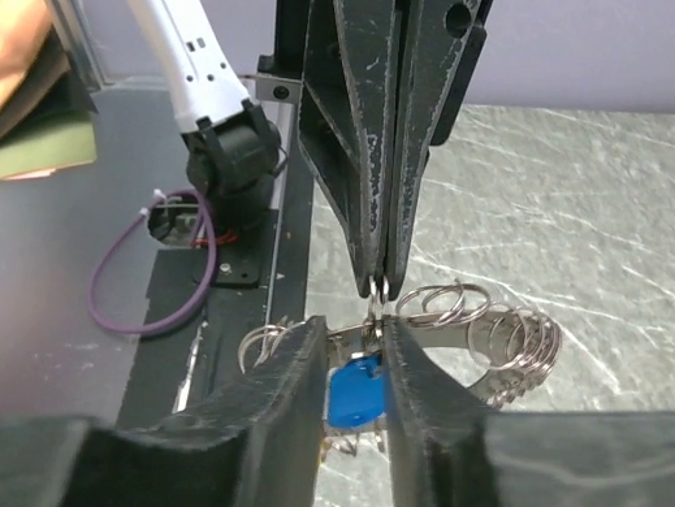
Q: How far is point column 286, row 194 from where the picture was taken? Tell me briefly.
A: Maybe 64.8 centimeters.
Q: Please tell me the depth of point column 180, row 1 as seen from the camera. Tell me briefly.
A: About 45.0 centimeters.
Q: Find the real distance, not the image one, between point column 180, row 1 and point column 152, row 495. Tell me briefly.
A: I get 48.5 centimeters.
Q: If I drew a straight line from point column 553, row 191 to point column 535, row 90, how long would it be? Tell me briefly.
A: About 22.6 centimeters, straight-line.
Q: point column 589, row 430 further from lens than point column 558, row 203
A: no
Q: How far away does point column 535, row 90 sit from the point where this was shot? Tell me briefly.
A: Its depth is about 79.3 centimeters.
Q: Point column 553, row 191 is less than 30 centimeters from camera, true?
A: no
